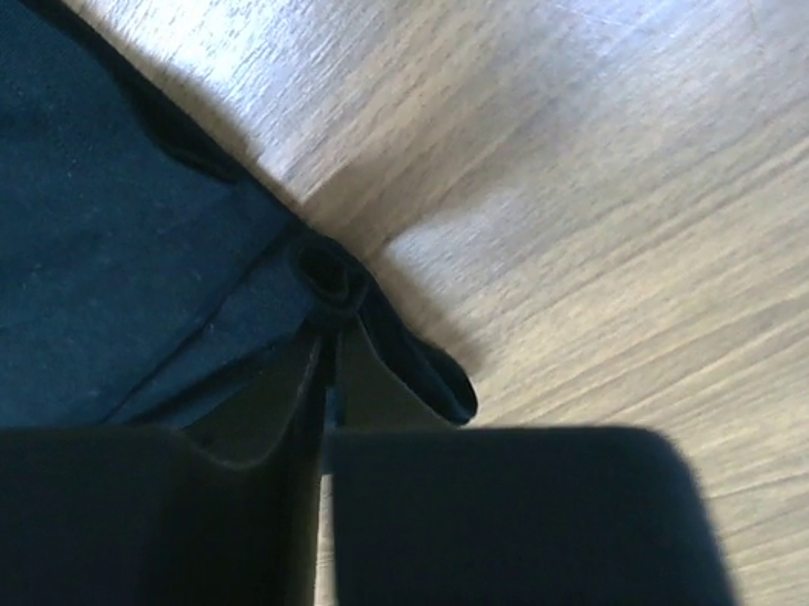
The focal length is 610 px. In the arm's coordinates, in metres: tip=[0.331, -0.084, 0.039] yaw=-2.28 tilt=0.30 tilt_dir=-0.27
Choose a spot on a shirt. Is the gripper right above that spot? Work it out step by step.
Shirt: pixel (48, 181)
Where the gripper would land: (345, 277)
Gap right in the image ≈ -0.071 m
Gap up in the image ≈ 0.031 m
Image right, in the arm's axes = (cos(yaw), sin(yaw)) = (cos(-2.28), sin(-2.28)) = (-0.651, -0.759)
Image up, in the arm's axes = (-sin(yaw), cos(yaw)) = (0.759, -0.651)
Move = gap right × image right + gap up × image up = -0.071 × (-0.651, -0.759) + 0.031 × (0.759, -0.651) = (0.070, 0.034) m
Target = tip + move = (0.331, -0.084) + (0.070, 0.034) = (0.401, -0.050) m
Length of the move = √(0.070² + 0.034²) = 0.078 m
Lined up (within 0.02 m)? 0.078 ≥ 0.02, so no
